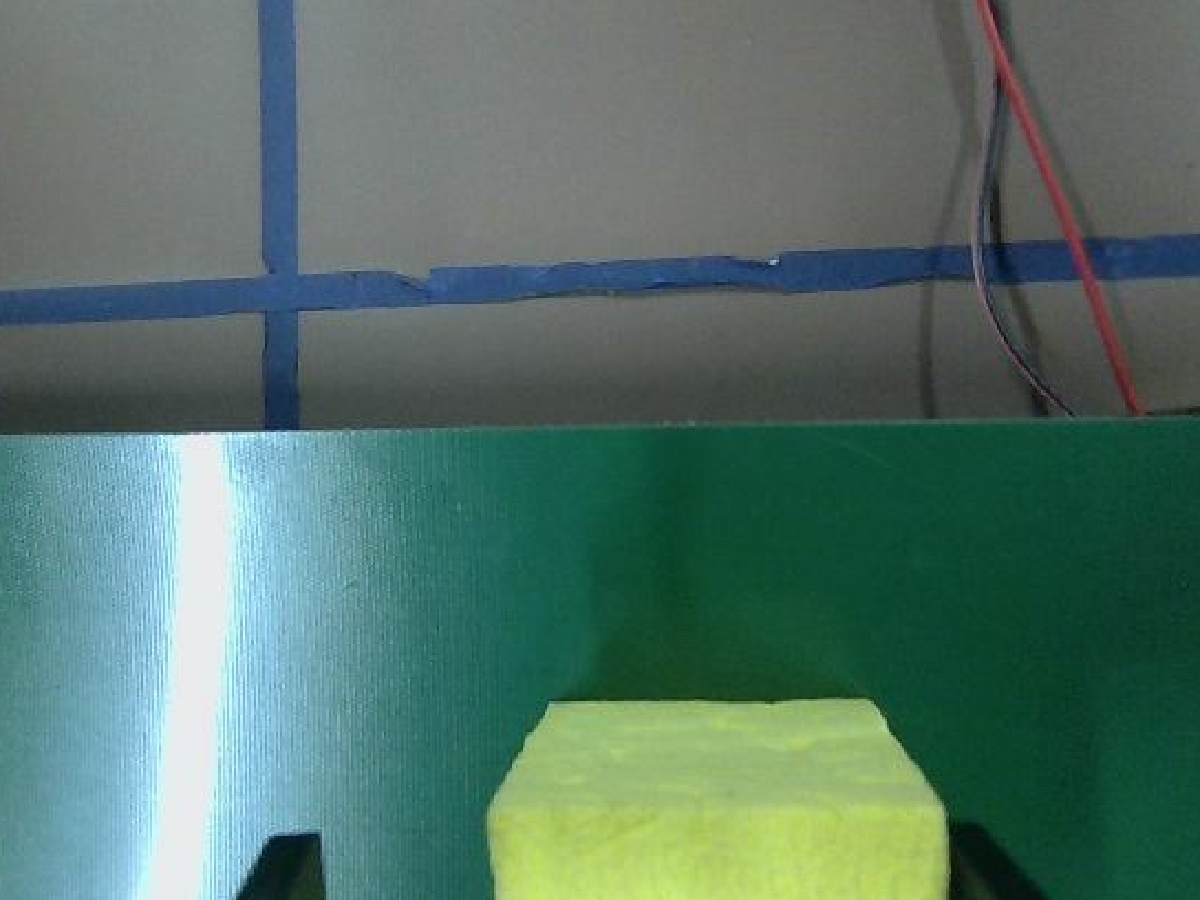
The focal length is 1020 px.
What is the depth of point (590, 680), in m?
0.194
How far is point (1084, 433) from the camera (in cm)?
17.8
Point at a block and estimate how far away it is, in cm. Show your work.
Pixel: (713, 861)
Endpoints: (490, 856), (951, 856)
Size in pixels = 951 - 490 = 461 px
Actual size ≈ 6.2 cm
Distance = focal length × actual size / size in pixels = 1020 × 6.2 / 461 = 13.7 cm
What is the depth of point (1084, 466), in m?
0.178
